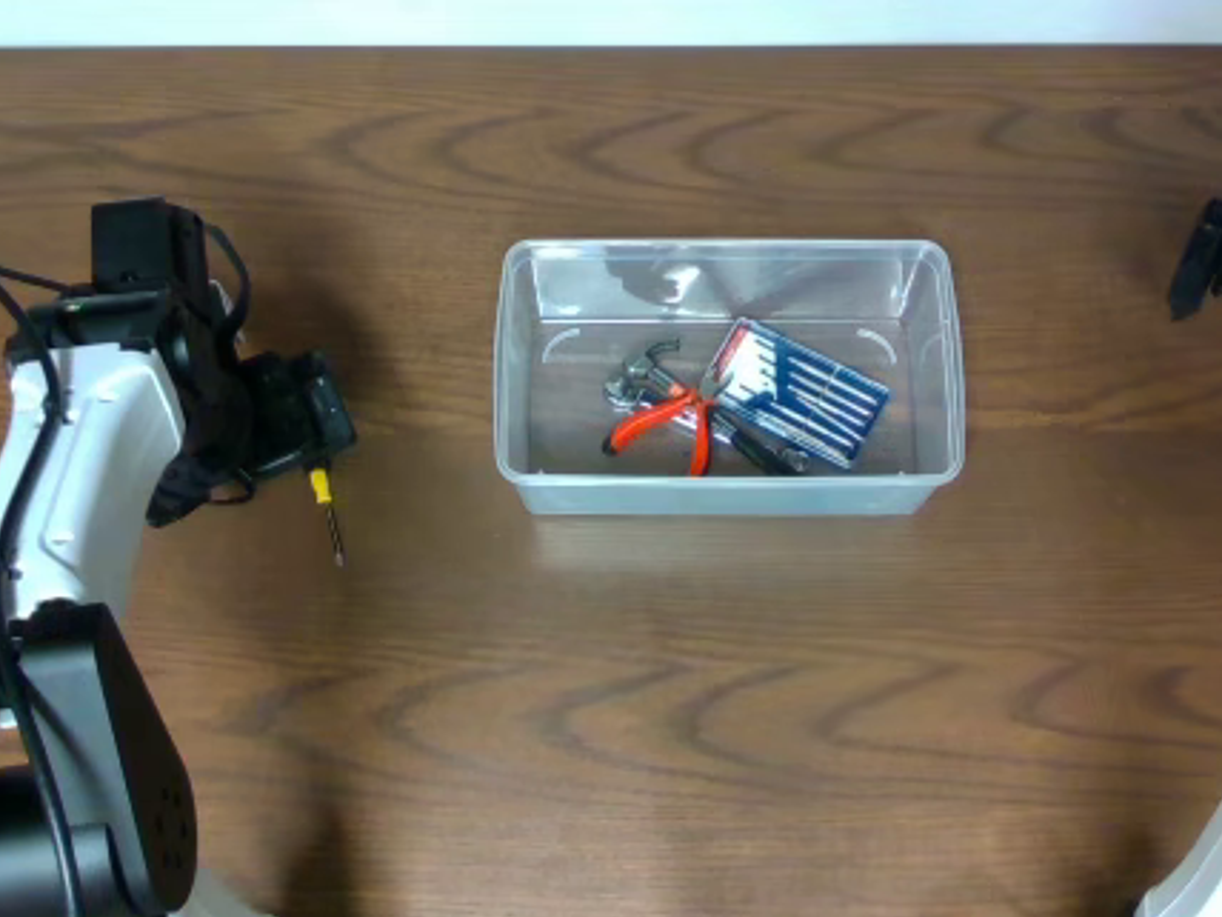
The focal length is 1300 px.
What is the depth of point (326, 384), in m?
0.814
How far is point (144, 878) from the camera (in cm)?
46.5
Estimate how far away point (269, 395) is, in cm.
79.4
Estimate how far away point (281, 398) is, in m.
0.793
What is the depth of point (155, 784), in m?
0.487
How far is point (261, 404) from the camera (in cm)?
78.4
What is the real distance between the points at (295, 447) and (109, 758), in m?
0.359
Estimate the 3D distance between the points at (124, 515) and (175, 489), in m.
0.250
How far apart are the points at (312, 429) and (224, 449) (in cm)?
5.9
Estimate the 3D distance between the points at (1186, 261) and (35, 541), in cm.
65.1
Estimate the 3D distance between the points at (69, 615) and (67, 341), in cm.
19.4
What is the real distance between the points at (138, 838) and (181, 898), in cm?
4.9
